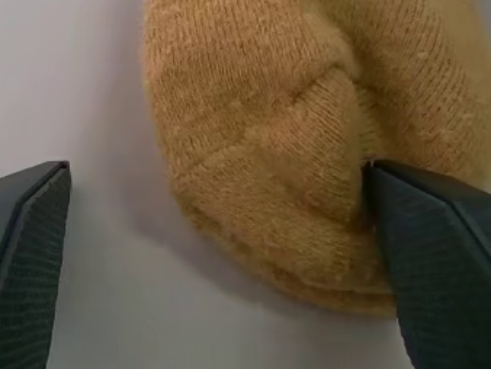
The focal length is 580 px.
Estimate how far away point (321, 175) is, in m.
0.094
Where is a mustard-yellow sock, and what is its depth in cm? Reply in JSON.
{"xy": [317, 38], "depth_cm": 9.9}
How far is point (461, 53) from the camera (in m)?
0.104
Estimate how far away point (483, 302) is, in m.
0.066
